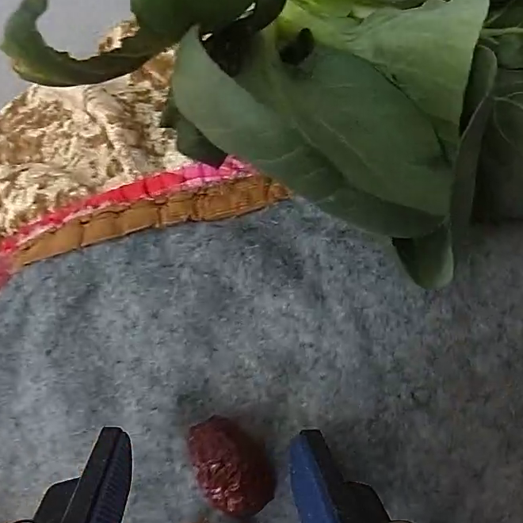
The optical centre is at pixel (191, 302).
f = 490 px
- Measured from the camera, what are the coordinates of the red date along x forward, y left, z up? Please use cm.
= (12.7, -0.6, -4.1)
